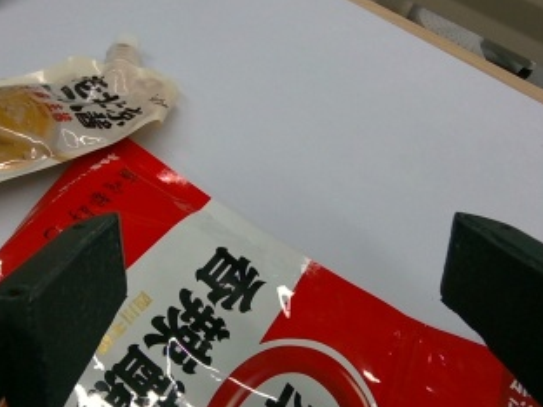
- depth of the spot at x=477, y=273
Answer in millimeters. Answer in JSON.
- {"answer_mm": 88}
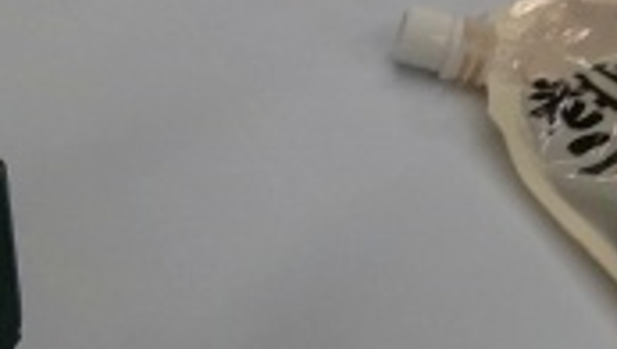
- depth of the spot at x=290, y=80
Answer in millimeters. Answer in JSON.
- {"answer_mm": 228}
